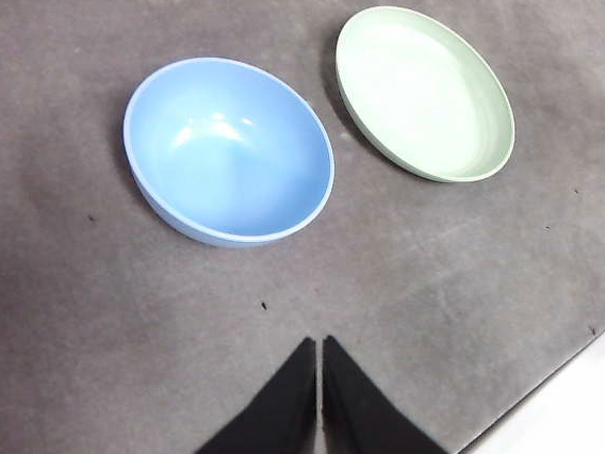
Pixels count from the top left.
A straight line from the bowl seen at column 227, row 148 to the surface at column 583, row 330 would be 36 centimetres long.
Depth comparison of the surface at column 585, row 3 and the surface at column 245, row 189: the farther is the surface at column 585, row 3.
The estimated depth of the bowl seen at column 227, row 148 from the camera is 36 centimetres.
